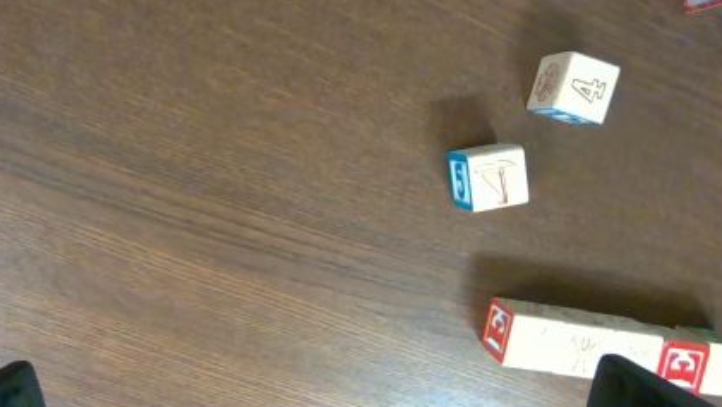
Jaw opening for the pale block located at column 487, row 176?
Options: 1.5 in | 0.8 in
1.5 in
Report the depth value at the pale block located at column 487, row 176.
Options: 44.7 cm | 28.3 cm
28.3 cm
